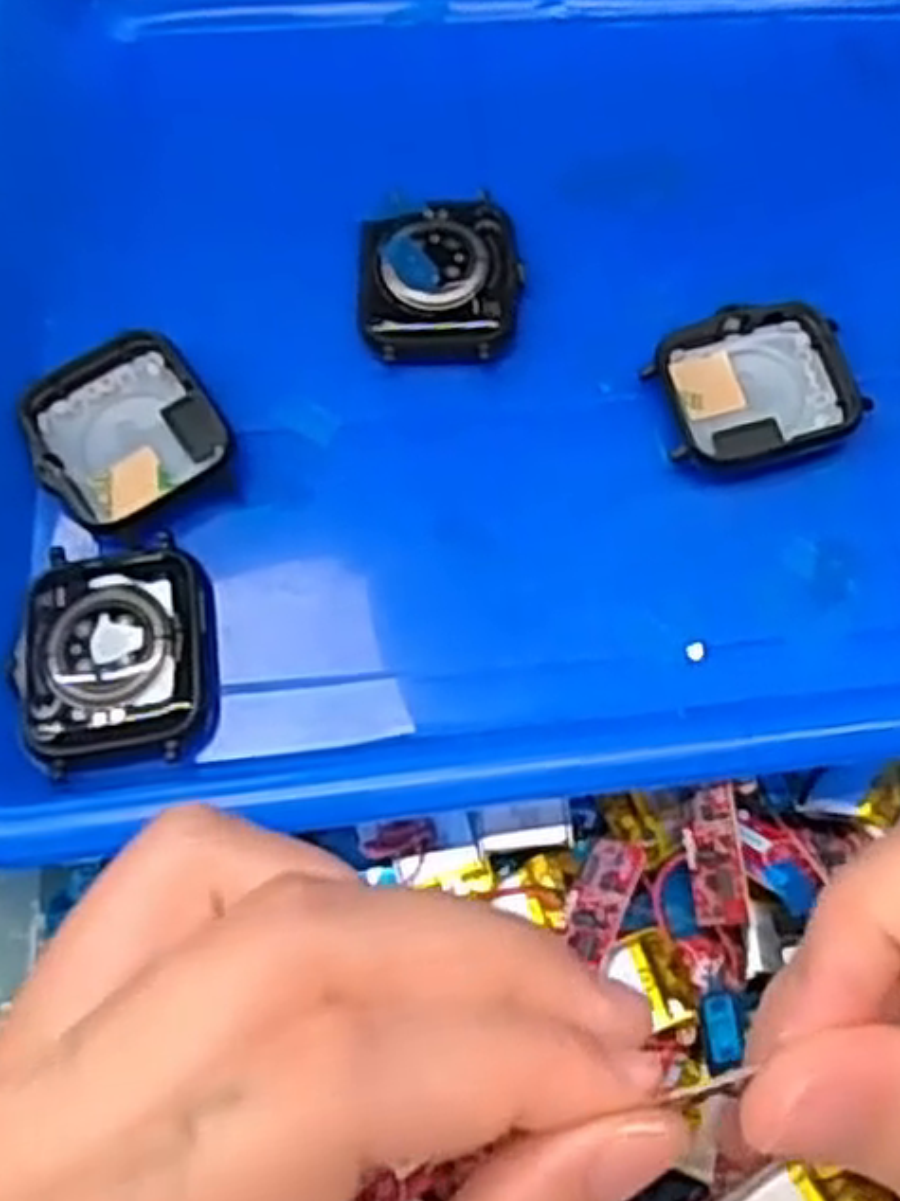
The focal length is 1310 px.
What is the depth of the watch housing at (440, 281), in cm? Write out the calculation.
Edge pixels: (358, 282), (524, 282)
Physical size ≈ 3.9 cm
Size in pixels = 524 − 358 = 166 px
Distance from the camera = focal length × physical size ÷ size in pixels = 1310 × 3.9 ÷ 166 = 30.8 cm
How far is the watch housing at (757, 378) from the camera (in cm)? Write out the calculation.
Edge pixels: (671, 455), (860, 388)
Physical size ≈ 4.6 cm
Size in pixels = √((860 − 671)² + (455 − 388)²) = 201 px
Distance from the camera = focal length × physical size ÷ size in pixels = 1310 × 4.6 ÷ 201 = 30.0 cm
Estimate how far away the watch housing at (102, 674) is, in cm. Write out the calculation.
Edge pixels: (122, 551), (121, 764)
Physical size ≈ 4.3 cm
Size in pixels = √((122 − 121)² + (764 − 551)²) = 213 px
Distance from the camera = focal length × physical size ÷ size in pixels = 1310 × 4.3 ÷ 213 = 26.4 cm
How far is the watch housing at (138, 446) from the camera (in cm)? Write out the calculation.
Edge pixels: (36, 478), (202, 383)
Physical size ≈ 4.2 cm
Size in pixels = √((202 − 36)² + (478 − 383)²) = 191 px
Distance from the camera = focal length × physical size ÷ size in pixels = 1310 × 4.2 ÷ 191 = 28.8 cm
